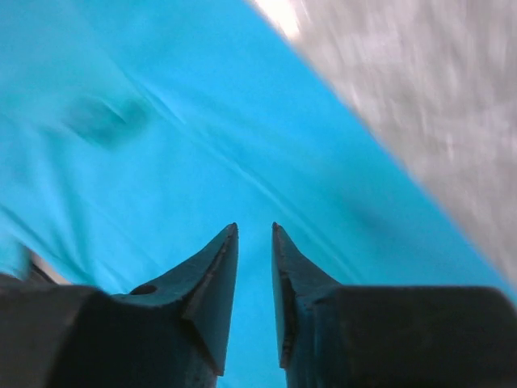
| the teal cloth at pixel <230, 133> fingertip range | 5.3 in |
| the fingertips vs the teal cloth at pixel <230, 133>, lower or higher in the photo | lower |
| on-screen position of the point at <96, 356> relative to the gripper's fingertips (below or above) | below |
